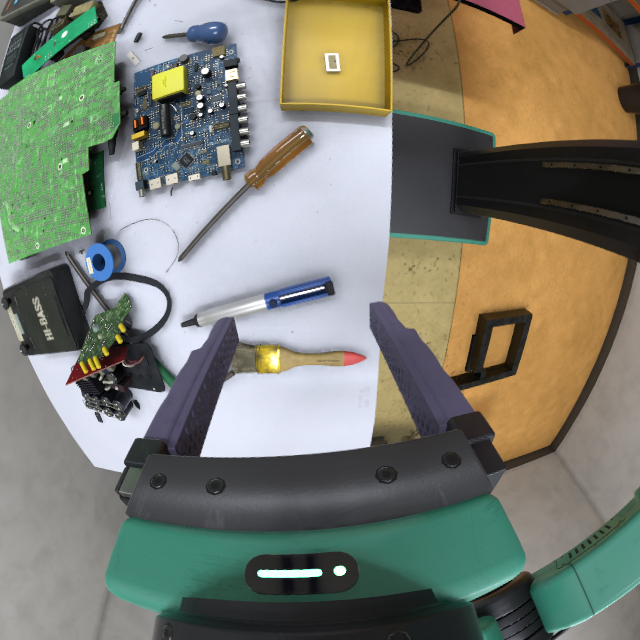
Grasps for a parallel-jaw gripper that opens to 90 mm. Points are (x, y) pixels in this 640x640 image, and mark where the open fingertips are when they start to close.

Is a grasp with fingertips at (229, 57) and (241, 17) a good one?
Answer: No

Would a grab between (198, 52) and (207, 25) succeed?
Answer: Yes

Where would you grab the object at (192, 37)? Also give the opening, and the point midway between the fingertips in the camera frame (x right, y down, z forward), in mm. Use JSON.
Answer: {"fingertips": [[198, 57], [214, 19]], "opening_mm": 56, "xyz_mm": [-123, -306, 177]}

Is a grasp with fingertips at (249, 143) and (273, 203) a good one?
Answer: No

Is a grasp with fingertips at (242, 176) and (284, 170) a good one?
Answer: No

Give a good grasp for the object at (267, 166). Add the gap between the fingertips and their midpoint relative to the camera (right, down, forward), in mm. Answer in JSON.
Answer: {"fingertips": [[248, 158], [277, 187]], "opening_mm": 44, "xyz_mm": [-58, -149, 256]}

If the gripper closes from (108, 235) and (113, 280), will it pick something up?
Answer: Yes

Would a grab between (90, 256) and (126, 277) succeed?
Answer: Yes

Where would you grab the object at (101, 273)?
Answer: [[101, 232], [118, 282]]

